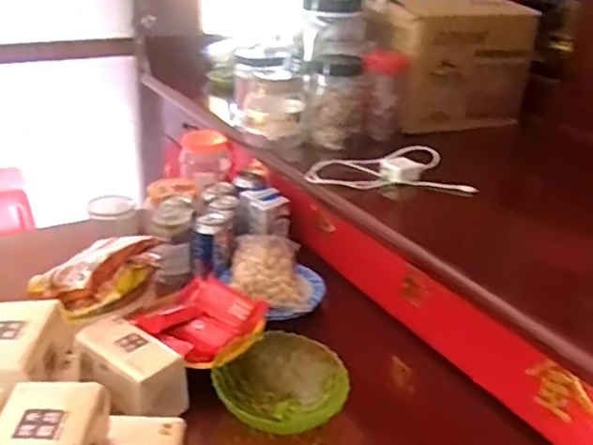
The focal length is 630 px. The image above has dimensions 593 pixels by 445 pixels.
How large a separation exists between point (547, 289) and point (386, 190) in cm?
56.9

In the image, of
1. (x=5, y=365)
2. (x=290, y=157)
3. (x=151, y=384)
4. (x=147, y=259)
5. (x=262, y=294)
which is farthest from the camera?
(x=290, y=157)

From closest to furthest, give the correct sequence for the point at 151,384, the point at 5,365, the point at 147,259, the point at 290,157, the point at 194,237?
the point at 5,365
the point at 151,384
the point at 147,259
the point at 194,237
the point at 290,157

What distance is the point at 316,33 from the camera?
1153 mm

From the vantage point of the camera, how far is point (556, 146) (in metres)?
1.267

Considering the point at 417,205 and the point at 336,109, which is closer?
the point at 336,109

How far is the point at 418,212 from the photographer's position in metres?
1.353

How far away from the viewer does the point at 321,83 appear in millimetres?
1081

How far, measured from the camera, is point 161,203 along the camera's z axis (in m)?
1.108

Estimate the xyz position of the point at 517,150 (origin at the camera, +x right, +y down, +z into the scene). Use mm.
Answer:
(447, -145, 1298)

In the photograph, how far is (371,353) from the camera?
0.986 m

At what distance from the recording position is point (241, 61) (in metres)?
1.168

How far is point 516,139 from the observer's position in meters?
1.294

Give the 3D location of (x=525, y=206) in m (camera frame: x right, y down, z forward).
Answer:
(0.476, -0.034, 1.333)

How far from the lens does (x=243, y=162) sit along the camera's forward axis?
1321 millimetres

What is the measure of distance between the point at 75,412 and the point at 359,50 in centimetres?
82.7

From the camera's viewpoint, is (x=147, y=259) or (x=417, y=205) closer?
(x=147, y=259)

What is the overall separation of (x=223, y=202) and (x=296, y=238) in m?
0.147

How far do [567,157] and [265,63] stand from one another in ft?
2.046

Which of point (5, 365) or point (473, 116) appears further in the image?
point (473, 116)

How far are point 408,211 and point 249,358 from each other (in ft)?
2.087

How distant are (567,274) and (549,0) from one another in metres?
0.550

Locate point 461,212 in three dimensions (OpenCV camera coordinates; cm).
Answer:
(35.0, -2.1, 135.9)
